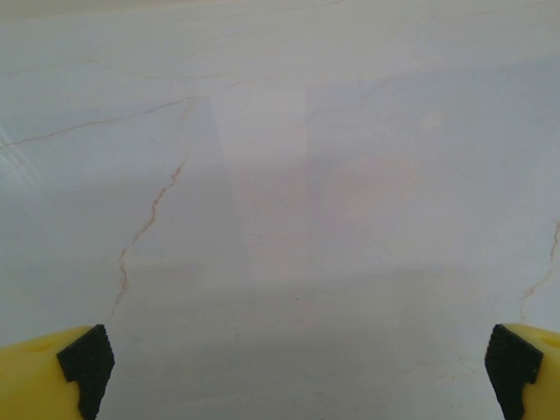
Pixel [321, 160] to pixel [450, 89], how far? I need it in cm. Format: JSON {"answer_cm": 11.5}
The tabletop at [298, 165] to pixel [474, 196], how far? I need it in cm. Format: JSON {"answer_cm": 9.8}
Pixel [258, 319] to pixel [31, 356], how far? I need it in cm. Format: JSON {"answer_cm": 10.2}
